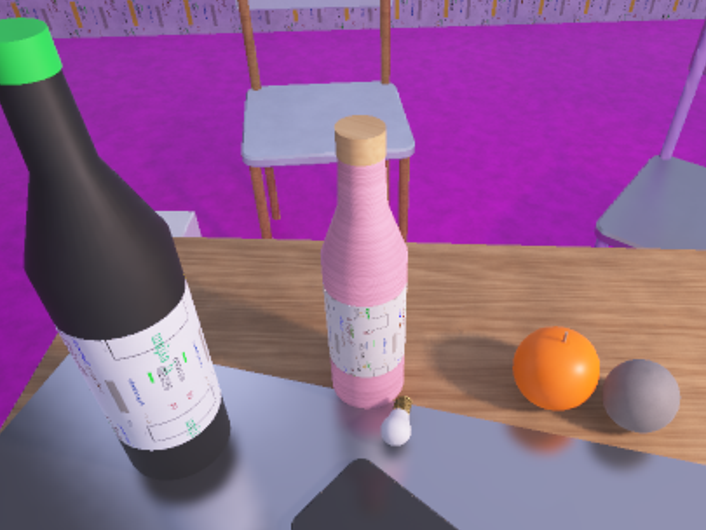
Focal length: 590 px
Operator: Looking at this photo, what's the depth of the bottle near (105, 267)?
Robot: Looks like 313 mm.
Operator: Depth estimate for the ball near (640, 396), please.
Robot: Approximately 410 mm.
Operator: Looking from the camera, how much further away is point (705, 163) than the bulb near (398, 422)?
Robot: Estimated 1860 mm.
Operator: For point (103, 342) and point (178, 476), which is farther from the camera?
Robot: Looks like point (178, 476).
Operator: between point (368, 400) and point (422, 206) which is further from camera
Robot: It's point (422, 206).
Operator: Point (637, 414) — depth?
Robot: Somewhere near 412 mm.
